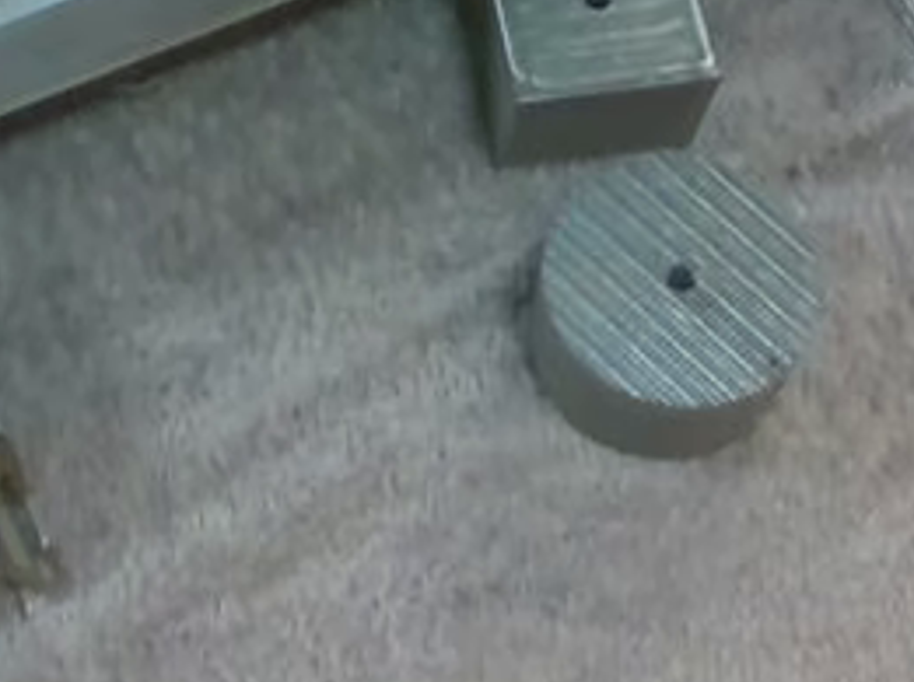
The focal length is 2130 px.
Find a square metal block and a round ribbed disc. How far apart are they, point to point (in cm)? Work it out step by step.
Square metal block: pixel (600, 64), depth ≈ 39.5 cm
Round ribbed disc: pixel (677, 302), depth ≈ 37.4 cm
Difference in the image plane ≈ 4.4 cm
Depth difference = 39.5 − 37.4 = 2.1 cm
Distance = √(difference in the image plane² + depth difference²) = √(4.4² + 2.1²) = 4.9 cm
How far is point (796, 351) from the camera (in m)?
0.37
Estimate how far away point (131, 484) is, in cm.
38.7
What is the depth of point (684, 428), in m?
0.38
